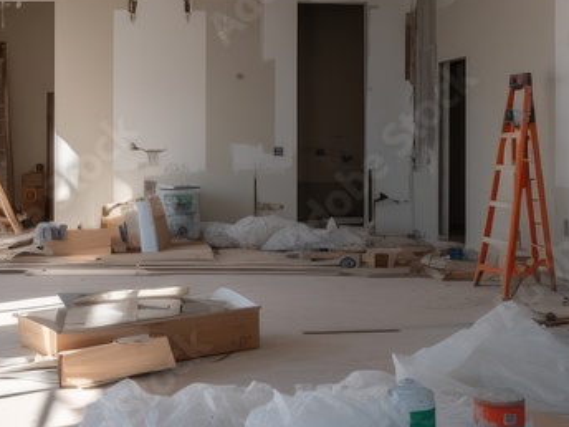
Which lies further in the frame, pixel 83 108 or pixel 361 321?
pixel 83 108

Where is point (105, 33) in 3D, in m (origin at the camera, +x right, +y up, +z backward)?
(-2.15, 2.14, -10.32)

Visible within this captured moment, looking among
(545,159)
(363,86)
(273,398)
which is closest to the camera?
(273,398)

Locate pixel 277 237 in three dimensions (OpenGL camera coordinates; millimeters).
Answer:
(-100, -239, -9530)

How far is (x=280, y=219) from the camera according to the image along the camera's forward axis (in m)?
10.1

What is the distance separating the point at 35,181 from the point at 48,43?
203cm

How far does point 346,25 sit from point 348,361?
8277mm

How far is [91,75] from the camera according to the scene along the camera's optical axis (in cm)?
1034

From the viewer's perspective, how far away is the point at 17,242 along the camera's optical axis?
32.0 feet

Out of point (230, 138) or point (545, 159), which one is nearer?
point (545, 159)

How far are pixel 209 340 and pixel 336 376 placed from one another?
0.75 m

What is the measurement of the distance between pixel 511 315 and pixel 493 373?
11.7 inches

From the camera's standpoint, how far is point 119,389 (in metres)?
3.67

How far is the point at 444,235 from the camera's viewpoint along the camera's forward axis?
10.4 metres

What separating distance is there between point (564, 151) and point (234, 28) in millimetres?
4504

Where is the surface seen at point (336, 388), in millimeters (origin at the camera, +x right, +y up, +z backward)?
(177, -621, -3327)

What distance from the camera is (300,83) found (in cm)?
1245

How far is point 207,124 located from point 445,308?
4768 mm

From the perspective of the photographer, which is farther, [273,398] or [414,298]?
[414,298]

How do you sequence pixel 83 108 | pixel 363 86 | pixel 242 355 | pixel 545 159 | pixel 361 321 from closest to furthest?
pixel 242 355 → pixel 361 321 → pixel 545 159 → pixel 83 108 → pixel 363 86

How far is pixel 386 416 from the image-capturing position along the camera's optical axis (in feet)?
9.41

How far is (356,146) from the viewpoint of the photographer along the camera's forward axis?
12.7 m

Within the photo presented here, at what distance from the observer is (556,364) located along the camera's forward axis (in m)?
4.18
